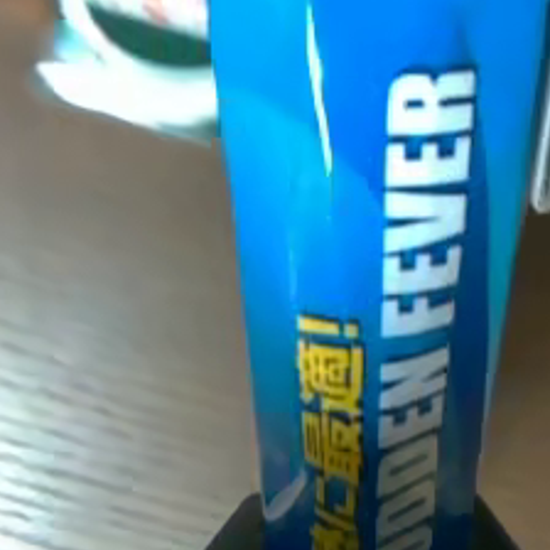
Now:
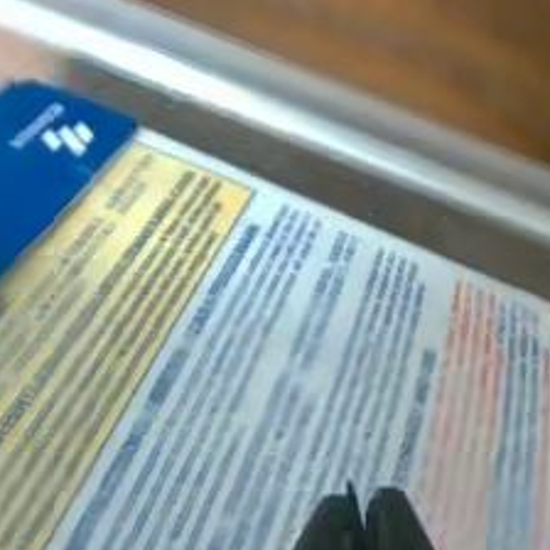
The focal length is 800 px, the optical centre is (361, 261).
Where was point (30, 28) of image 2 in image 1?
out of view
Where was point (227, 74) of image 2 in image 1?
out of view
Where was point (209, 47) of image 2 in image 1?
out of view
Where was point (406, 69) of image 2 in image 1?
out of view
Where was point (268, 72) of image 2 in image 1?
out of view
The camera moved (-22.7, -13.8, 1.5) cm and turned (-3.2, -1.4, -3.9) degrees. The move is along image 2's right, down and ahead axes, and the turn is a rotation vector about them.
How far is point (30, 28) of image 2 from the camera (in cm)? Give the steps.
Match in image 1: out of view, so can't triangulate
Depth ≈ 18.5 cm
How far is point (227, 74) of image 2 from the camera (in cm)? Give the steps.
Match in image 1: out of view, so can't triangulate
Depth ≈ 18.6 cm
